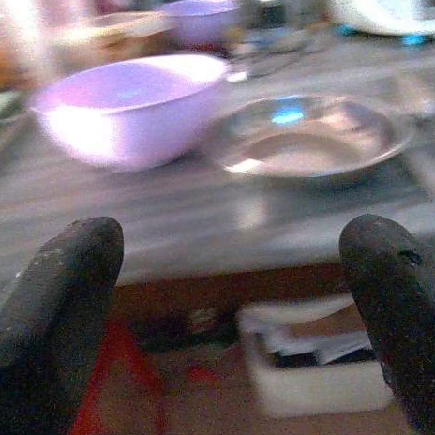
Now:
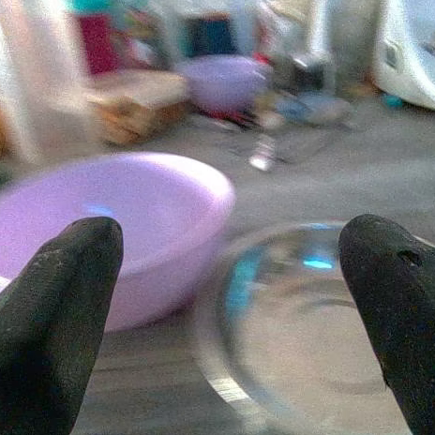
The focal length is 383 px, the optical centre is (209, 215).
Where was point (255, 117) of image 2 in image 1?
[227, 49]
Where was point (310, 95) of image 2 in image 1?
[274, 27]
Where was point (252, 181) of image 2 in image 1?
[230, 88]
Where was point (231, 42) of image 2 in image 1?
out of view
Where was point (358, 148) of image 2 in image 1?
[315, 63]
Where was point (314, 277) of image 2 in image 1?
[282, 130]
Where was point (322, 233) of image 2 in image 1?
[286, 103]
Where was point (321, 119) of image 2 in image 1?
[284, 46]
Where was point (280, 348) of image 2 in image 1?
[262, 166]
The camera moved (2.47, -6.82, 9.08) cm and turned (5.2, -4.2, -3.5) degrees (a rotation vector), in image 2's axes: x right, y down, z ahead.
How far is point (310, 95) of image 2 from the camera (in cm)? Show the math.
Match in image 1: (274, 27)
Lens distortion: small
With the camera's turn undone = (274, 27) rotated by (-5.2, 4.2, 3.5) degrees = (310, 71)
Disparity in y = 71 - 95 = -24 px
Pixels from centre = 71 - 215 = -144 px
Depth = (focal length · move down - pixels from centre · move ahead) / disparity = (383 · (-6.82) - (-144) · 9.08) / (-24) = (-2612.06 - (-1307.52)) / (-24) = -1304.54 / (-24) = 54.4 cm
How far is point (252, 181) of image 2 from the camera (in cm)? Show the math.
Match in image 1: (230, 88)
Lens distortion: small
With the camera's turn undone = (230, 88) rotated by (-5.2, 4.2, 3.5) degrees = (264, 127)
Disparity in y = 127 - 181 = -54 px
Pixels from centre = 127 - 215 = -88 px
Depth = (focal length · move down - pixels from centre · move ahead) / disparity = (383 · (-6.82) - (-88) · 9.08) / (-54) = (-2612.06 - (-799.04)) / (-54) = -1813.02 / (-54) = 33.6 cm
